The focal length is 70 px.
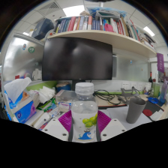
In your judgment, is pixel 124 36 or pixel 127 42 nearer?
pixel 124 36

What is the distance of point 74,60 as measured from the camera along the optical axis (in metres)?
0.43

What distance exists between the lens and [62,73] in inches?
16.96

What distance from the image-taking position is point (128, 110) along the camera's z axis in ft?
0.68

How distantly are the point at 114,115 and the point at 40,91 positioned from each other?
1.380 ft

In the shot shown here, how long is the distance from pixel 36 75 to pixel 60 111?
0.28 m

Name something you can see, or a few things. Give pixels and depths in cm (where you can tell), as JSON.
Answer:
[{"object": "clear plastic water bottle", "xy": [84, 111]}, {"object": "grey cup", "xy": [135, 109], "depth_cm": 16.9}, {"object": "blue-and-white tissue pack", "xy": [19, 103]}, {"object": "shelf", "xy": [94, 35], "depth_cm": 36.1}, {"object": "dark monitor", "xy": [78, 58], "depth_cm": 43.6}, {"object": "white tabletop", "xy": [118, 113], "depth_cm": 28.1}]

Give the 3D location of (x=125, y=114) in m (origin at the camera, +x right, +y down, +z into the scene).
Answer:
(0.215, 0.160, 0.262)

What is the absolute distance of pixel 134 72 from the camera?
558 millimetres

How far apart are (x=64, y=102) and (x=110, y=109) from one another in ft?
0.91

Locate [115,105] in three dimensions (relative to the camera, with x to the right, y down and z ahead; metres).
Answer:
(0.207, 0.143, 0.380)

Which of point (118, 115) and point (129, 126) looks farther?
point (118, 115)

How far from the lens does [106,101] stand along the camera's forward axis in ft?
1.51

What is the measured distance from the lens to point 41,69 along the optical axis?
0.39 meters

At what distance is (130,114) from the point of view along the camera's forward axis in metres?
0.19

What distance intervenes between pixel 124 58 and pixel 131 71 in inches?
6.16

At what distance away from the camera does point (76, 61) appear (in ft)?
1.43

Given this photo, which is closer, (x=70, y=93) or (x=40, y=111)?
(x=40, y=111)
